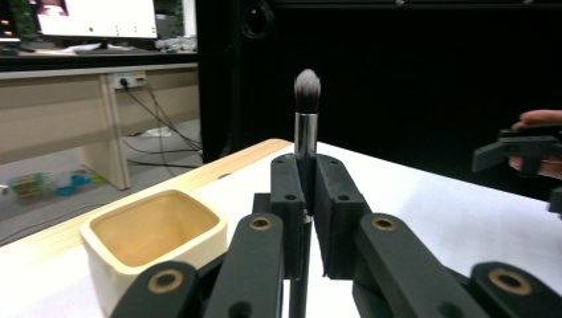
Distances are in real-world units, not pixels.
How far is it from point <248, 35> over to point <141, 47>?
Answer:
Taking depth into account, point <248, 35> and point <141, 47> are 0.84 m apart.
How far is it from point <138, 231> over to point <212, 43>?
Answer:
Taking depth into account, point <138, 231> and point <212, 43> are 1.28 m apart.
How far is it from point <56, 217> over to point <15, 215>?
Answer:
Taking depth into account, point <56, 217> and point <15, 215> are 0.21 m apart.
